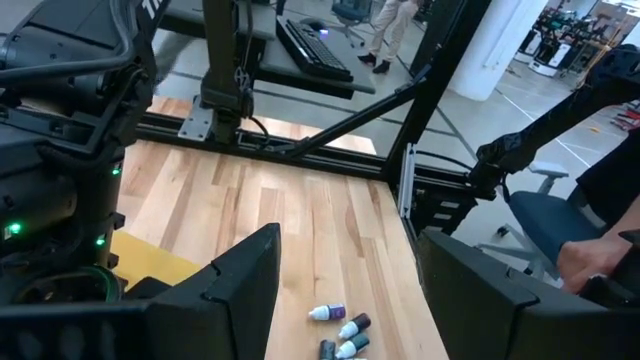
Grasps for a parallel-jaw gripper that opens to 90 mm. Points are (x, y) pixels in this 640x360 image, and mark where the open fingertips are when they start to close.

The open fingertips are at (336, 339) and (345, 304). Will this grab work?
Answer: No

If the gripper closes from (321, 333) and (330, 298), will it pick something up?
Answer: Yes

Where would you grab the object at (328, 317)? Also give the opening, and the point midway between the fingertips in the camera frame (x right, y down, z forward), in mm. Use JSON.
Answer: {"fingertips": [[322, 302], [329, 328]], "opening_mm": 36, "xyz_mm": [4, 175, 427]}

